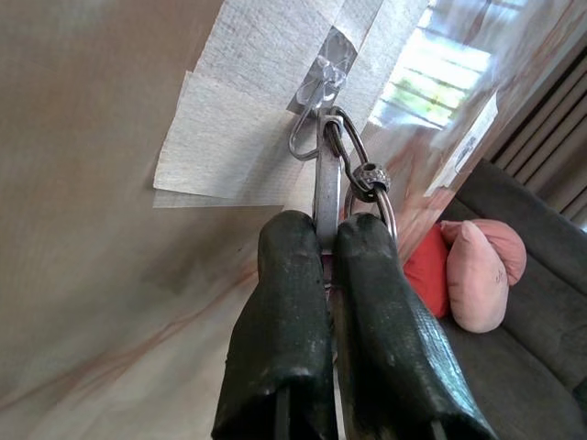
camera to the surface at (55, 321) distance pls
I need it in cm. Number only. 8.6
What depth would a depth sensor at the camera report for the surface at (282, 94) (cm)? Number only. 9.6
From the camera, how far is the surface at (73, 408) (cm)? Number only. 11.2
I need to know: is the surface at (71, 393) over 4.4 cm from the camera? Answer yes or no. yes
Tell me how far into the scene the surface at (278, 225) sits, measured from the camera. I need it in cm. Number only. 9.6
